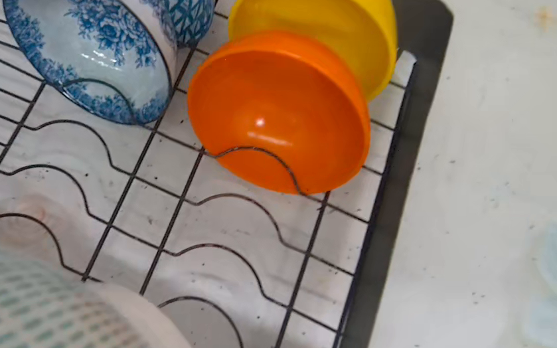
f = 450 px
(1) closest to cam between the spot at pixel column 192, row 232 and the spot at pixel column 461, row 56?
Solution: The spot at pixel column 192, row 232
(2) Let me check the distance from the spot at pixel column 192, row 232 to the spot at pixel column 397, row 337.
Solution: Roughly 0.152 m
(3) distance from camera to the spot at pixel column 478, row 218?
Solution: Roughly 0.356 m
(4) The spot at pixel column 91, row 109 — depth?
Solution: Roughly 0.315 m
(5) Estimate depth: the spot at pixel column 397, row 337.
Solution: Roughly 0.314 m
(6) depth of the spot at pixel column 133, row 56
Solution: Roughly 0.317 m
